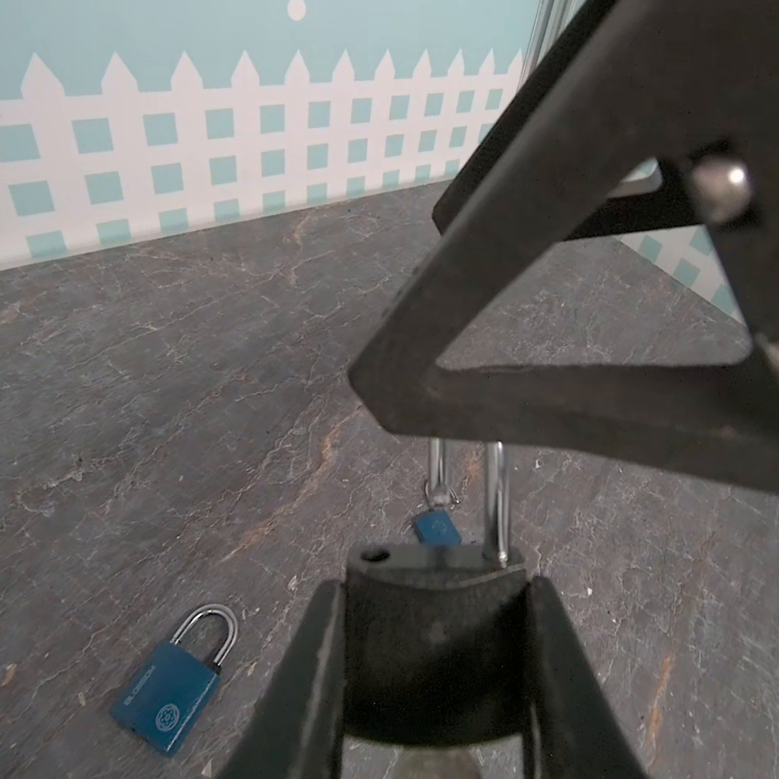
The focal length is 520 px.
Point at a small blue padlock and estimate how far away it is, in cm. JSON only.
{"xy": [167, 696], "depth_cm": 25.6}
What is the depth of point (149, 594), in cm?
30.0
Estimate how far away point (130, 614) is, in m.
0.291
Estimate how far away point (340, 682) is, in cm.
8.2
